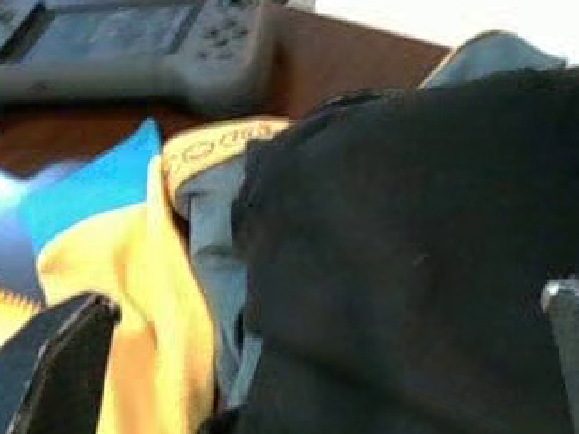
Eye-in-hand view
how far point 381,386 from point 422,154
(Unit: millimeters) Straight line: 69 mm.
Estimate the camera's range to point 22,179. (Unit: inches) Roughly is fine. Maybe 16 in.
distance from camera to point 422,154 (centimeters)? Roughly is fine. Maybe 22 cm.
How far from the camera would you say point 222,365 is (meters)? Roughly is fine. Roughly 0.28 m from the viewpoint.
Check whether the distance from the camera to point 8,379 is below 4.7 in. Yep
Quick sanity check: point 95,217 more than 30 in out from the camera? Nope
